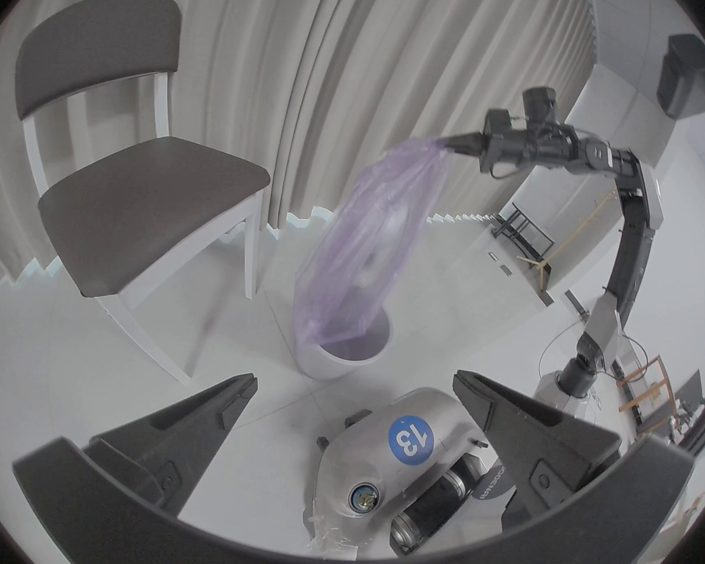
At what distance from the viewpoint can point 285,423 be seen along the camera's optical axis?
50.1 cm

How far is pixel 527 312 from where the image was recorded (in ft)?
4.283

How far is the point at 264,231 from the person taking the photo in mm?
935

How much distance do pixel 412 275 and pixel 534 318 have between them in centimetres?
110.3

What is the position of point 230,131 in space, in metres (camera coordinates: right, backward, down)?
(-0.374, -0.506, -0.457)

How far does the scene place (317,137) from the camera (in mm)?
707

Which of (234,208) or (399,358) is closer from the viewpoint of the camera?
(234,208)

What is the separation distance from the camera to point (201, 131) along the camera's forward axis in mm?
507

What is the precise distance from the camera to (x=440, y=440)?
335 millimetres

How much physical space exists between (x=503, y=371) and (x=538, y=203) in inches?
94.19

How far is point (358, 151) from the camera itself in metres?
0.861

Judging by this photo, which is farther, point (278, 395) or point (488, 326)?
point (488, 326)

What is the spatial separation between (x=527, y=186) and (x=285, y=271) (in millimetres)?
2988

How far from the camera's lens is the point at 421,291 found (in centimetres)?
104.9

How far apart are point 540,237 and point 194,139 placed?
10.949ft

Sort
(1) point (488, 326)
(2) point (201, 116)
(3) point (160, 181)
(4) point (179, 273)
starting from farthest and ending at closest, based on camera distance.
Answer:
1. (1) point (488, 326)
2. (4) point (179, 273)
3. (2) point (201, 116)
4. (3) point (160, 181)

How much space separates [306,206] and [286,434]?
0.889m

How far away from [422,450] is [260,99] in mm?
971

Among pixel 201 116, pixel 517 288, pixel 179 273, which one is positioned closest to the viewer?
pixel 201 116

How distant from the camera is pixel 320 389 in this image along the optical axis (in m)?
0.597

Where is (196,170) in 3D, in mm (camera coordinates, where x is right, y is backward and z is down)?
(-301, -318, -211)

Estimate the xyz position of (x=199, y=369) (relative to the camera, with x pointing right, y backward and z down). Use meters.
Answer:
(-0.428, -0.497, 0.253)

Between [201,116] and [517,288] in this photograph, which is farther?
[517,288]
